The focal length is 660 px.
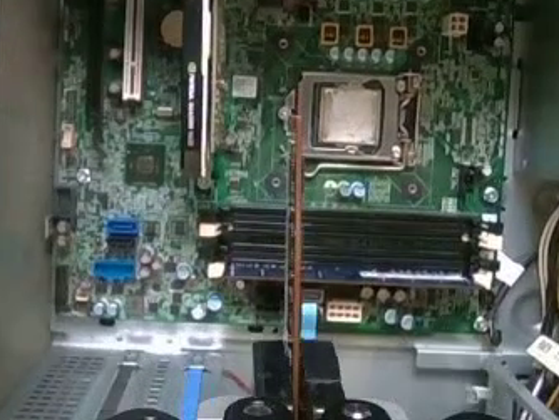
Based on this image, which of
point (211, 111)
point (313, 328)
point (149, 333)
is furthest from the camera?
point (149, 333)

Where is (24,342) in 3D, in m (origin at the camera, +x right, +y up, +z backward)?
(-0.126, -0.065, -0.325)

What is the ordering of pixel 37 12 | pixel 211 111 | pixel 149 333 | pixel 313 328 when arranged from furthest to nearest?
pixel 149 333 → pixel 313 328 → pixel 37 12 → pixel 211 111

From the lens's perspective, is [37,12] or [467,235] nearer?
[37,12]

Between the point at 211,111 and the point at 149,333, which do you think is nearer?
the point at 211,111

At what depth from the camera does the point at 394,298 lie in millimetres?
367

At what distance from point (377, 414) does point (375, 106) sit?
0.255 metres

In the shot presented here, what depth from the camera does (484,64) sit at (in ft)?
1.191

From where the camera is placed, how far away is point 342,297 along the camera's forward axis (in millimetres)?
367

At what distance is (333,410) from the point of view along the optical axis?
4.86 inches

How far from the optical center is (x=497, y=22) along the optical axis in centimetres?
35.4

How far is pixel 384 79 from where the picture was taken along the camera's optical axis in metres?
0.355

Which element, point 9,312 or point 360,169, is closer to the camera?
point 9,312

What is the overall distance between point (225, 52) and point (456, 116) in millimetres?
131

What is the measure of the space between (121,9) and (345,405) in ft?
0.903

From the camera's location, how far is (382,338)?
393 mm

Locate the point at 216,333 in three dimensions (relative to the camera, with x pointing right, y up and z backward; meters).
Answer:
(-0.036, -0.071, -0.385)

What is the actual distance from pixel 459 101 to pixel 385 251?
0.301 ft

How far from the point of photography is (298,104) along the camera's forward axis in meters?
0.355

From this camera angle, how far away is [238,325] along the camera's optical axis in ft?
1.257

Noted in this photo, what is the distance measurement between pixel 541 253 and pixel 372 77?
138mm

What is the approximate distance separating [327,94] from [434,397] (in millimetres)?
191

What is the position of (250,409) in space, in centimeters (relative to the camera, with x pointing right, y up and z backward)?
(-0.5, -3.6, -12.3)
